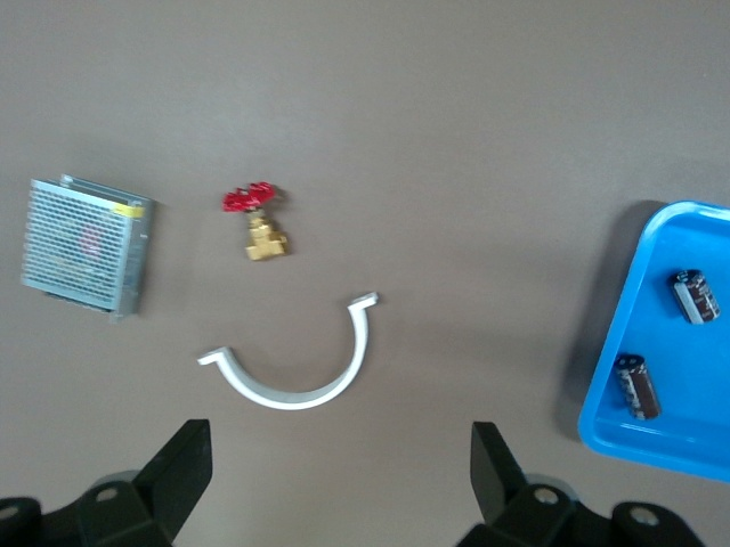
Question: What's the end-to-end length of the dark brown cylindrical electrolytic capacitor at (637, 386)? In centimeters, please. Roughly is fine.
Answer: 7 cm

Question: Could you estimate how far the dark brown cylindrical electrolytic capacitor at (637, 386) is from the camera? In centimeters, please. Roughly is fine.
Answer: 44 cm

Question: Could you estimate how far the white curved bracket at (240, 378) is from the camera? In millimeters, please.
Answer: 472 mm

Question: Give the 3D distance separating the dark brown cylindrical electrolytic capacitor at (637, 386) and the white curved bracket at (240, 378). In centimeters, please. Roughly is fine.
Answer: 41 cm

